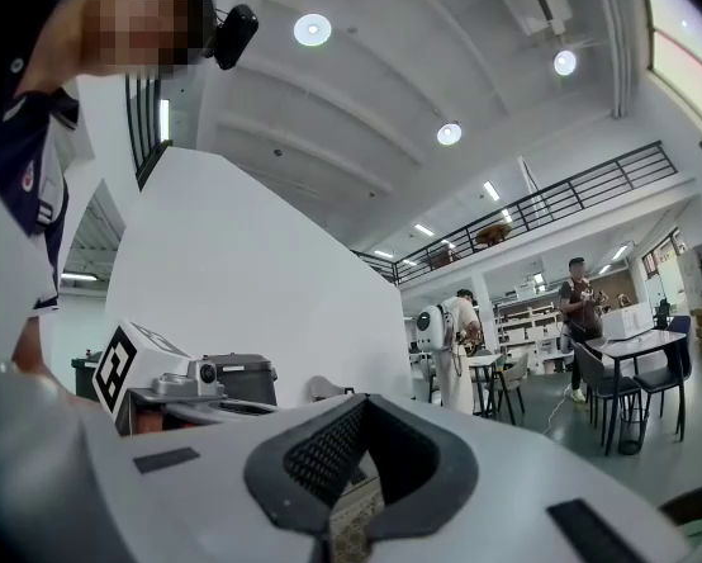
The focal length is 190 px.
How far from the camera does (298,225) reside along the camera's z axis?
2295 millimetres

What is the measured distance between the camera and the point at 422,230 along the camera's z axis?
5790mm

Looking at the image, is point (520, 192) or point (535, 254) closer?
point (535, 254)

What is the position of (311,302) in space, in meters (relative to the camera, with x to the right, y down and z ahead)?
(-0.439, 0.226, 2.069)

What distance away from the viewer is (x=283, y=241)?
2098 mm

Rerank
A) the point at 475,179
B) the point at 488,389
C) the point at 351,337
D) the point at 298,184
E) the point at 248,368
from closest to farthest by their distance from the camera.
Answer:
the point at 248,368 < the point at 488,389 < the point at 351,337 < the point at 475,179 < the point at 298,184

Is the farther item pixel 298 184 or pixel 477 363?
pixel 298 184

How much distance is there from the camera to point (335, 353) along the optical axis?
2.039 meters

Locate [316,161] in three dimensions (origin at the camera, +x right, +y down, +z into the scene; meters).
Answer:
(-0.884, -2.917, 4.300)

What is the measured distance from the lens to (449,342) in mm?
1379

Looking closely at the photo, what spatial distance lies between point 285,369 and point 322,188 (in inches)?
183.94

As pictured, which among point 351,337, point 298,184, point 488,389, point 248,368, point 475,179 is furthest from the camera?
point 298,184

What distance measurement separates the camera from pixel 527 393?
5.420ft

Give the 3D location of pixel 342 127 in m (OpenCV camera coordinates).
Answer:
(-0.242, -3.329, 3.582)

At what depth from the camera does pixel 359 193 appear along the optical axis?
503.7cm

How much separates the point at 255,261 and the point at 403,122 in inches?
159.75

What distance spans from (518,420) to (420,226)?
548.7 cm

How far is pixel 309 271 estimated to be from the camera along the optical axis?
2.185 meters

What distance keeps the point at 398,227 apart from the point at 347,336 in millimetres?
4361

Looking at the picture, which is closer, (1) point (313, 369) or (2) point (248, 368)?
(2) point (248, 368)

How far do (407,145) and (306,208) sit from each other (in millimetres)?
3251

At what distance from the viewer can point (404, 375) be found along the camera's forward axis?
253.7cm

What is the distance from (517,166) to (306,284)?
17.563 feet
